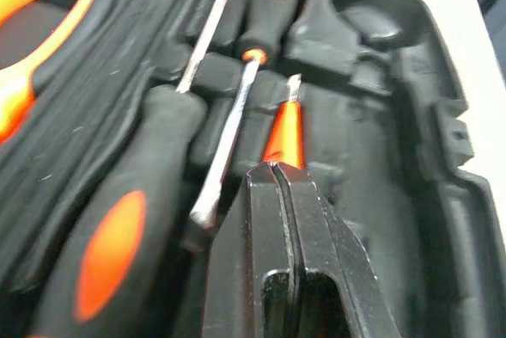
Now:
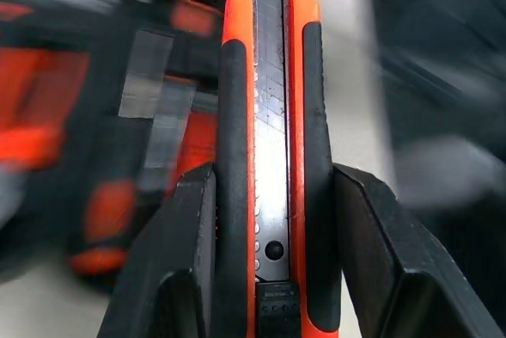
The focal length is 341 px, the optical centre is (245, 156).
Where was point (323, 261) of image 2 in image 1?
moved
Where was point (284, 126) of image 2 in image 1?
moved
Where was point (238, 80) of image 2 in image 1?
moved
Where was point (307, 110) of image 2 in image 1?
moved
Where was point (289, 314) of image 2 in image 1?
moved
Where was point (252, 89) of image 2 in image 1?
moved
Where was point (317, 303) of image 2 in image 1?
moved
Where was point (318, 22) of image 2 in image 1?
moved
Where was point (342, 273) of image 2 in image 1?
on the gripper
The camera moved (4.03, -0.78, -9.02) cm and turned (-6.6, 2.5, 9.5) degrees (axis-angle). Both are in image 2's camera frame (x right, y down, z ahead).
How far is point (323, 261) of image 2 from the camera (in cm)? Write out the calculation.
Same point in image 1: it moved, so can't triangulate
Estimated depth ≈ 8.7 cm
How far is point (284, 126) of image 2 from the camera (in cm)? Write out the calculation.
Same point in image 1: it moved, so can't triangulate
Estimated depth ≈ 10.3 cm
